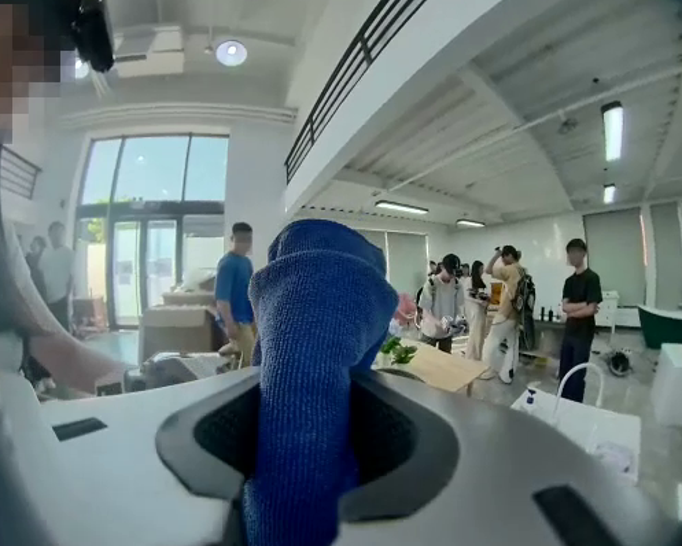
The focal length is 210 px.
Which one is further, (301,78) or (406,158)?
(301,78)

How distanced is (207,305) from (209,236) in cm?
191.1

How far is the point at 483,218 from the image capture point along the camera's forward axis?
4769 mm

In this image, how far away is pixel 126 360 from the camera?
214.9 centimetres

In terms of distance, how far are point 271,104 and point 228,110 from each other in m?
0.928

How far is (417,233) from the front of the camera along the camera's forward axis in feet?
19.506

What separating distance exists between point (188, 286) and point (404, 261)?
201.83 inches

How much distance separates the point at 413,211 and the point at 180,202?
4584mm

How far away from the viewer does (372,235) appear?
17.156 ft

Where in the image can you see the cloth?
(310, 358)

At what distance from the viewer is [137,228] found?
2943mm

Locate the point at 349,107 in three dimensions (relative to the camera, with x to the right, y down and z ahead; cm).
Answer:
(11.6, -147.6, 156.0)

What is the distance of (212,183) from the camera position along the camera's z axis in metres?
3.629

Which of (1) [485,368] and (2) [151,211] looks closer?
(1) [485,368]

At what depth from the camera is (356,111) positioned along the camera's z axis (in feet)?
4.857

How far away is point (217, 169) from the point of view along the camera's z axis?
3670 mm

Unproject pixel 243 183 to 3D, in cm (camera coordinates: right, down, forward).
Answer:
(-197.9, -186.8, 374.5)
